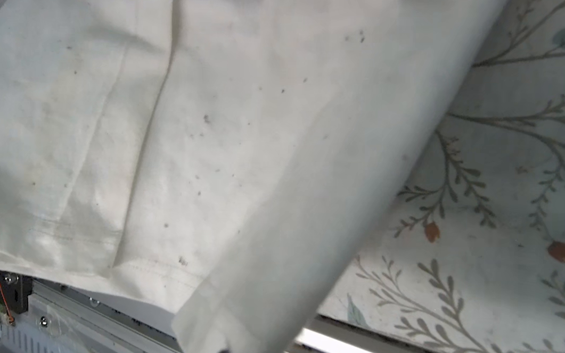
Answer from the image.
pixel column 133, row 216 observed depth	0.200 meters
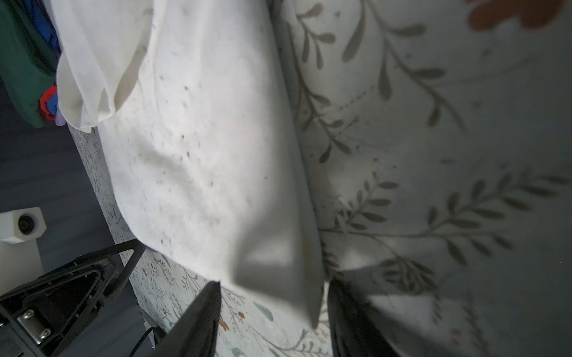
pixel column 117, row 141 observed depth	0.168 meters
